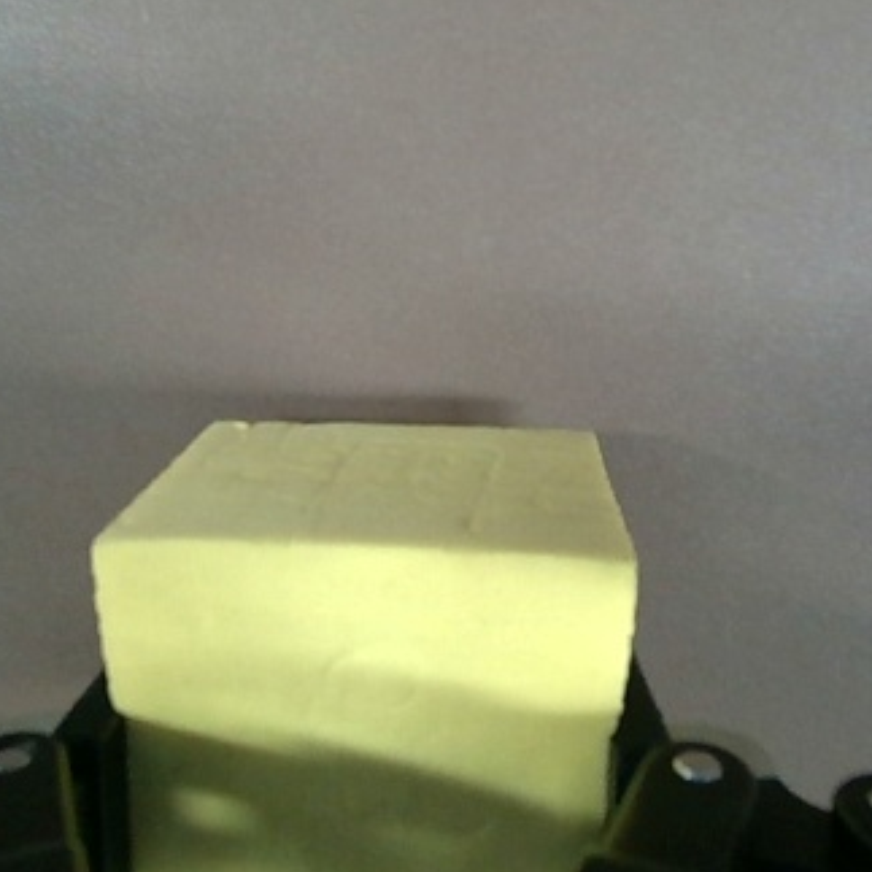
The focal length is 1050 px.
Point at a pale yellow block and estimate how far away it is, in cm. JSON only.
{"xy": [365, 624], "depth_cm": 11.8}
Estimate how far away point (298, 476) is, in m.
0.142
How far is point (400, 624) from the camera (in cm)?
11.7
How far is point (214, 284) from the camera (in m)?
0.198
